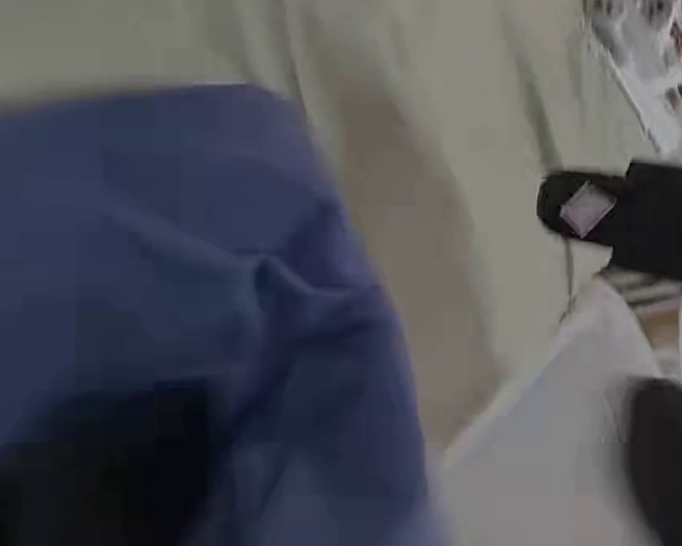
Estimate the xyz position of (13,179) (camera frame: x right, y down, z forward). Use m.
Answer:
(-0.117, -0.026, 0.139)

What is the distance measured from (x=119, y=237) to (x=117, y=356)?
0.041 metres

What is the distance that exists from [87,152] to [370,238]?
0.442ft

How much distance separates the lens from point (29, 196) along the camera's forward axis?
0.142 metres

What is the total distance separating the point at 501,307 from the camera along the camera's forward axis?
27.3cm

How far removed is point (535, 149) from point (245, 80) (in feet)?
0.791

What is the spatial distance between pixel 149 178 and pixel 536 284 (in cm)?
24.8

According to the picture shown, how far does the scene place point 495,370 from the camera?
0.847 ft

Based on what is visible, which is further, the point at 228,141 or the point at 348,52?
the point at 348,52

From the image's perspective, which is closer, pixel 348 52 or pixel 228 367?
pixel 228 367

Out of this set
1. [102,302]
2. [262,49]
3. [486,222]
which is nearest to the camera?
[102,302]

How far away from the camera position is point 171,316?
163 mm

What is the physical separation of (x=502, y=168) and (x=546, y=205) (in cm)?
11.6

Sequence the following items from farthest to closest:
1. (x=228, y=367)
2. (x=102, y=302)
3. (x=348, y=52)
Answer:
(x=348, y=52) → (x=228, y=367) → (x=102, y=302)

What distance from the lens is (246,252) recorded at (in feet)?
0.593

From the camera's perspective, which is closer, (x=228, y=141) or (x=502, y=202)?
(x=228, y=141)

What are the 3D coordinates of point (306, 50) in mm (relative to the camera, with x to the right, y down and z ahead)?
(-21, -119, 234)

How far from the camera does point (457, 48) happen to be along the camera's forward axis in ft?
1.034

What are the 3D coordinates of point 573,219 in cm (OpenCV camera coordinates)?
(10.4, -2.1, 19.2)

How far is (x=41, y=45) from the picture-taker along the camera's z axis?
0.157m

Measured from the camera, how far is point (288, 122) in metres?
0.203

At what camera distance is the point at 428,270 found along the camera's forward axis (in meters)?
0.247

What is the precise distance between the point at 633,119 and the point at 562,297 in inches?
15.00
